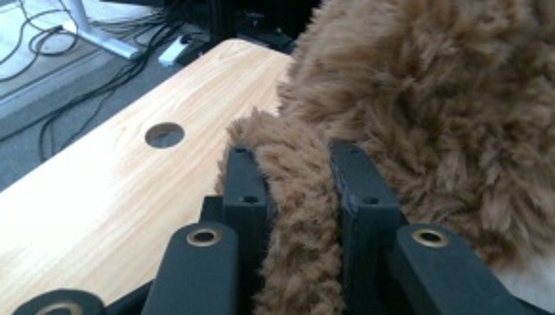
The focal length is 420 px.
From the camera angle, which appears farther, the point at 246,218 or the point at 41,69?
the point at 41,69

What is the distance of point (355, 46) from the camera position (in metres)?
0.112

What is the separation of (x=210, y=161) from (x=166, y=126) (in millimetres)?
90

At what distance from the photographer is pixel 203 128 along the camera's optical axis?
0.532 meters

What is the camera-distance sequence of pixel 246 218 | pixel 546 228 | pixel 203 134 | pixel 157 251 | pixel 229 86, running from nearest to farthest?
1. pixel 246 218
2. pixel 546 228
3. pixel 157 251
4. pixel 203 134
5. pixel 229 86

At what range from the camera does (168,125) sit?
0.536m

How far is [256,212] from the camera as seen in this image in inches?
3.25

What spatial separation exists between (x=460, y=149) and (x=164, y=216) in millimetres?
364

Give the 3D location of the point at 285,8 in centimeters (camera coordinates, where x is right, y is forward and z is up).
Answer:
(2.7, 163.6, 57.3)

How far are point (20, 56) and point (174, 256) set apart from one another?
212.9 cm

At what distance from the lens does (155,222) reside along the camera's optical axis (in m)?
0.422

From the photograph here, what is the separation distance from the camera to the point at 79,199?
17.45 inches

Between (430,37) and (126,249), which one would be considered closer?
(430,37)

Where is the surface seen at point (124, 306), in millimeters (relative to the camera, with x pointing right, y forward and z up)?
(-26, 69, -26)

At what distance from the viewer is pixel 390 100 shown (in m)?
0.114

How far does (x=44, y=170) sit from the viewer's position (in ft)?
1.556

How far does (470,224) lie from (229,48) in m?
0.610

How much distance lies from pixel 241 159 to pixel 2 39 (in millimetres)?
2289

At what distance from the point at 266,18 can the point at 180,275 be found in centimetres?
185.3

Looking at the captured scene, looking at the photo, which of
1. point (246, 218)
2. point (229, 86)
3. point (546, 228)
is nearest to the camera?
point (246, 218)

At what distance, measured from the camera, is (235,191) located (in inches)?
3.40

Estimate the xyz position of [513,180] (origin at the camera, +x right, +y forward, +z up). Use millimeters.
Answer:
(60, 106, -6)

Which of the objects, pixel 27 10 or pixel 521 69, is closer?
pixel 521 69
